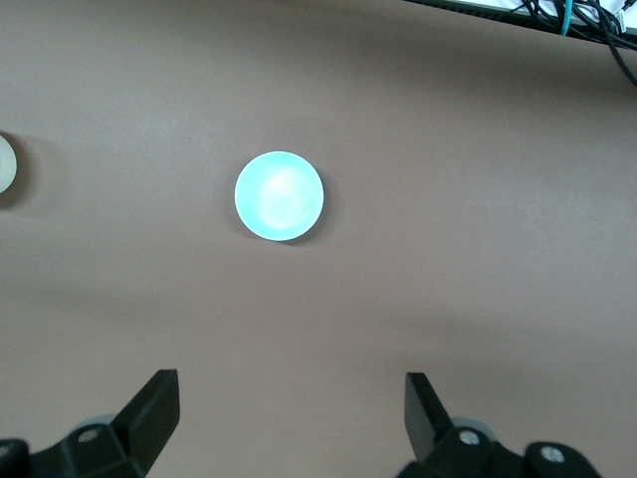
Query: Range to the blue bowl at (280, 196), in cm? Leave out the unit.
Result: 55.8
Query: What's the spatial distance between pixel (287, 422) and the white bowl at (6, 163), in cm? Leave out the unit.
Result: 55.1
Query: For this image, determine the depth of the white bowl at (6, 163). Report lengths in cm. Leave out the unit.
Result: 53.8
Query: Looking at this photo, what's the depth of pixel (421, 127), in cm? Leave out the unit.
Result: 55.9
